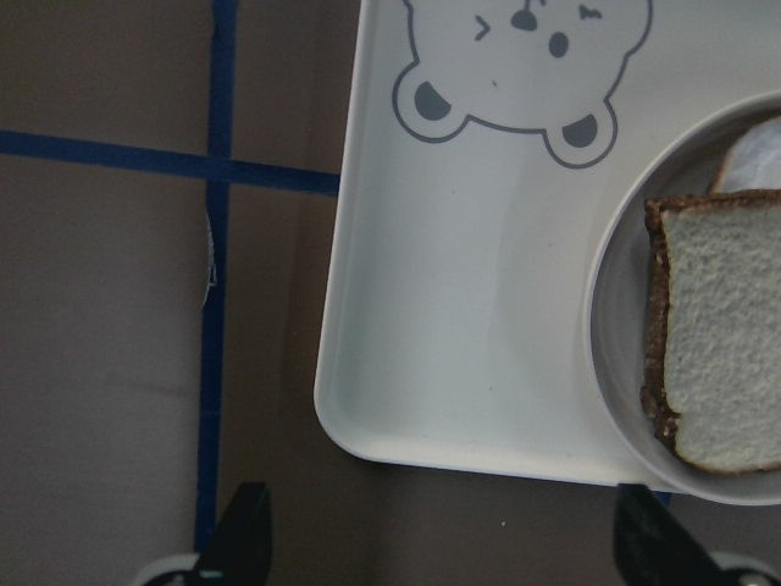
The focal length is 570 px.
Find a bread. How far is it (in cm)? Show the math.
Location: (720, 330)
Opposite edges: (711, 194), (711, 471)
Apparent size = 471 - 194 = 277 px
True size: about 13.0 cm
Distance = focal length * true size / apparent size = 570 * 13.0 / 277 = 26.8 cm
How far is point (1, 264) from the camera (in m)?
0.249
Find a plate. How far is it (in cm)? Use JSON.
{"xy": [615, 330], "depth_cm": 27.8}
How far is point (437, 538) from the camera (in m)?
0.298
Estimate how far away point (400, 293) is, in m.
0.268
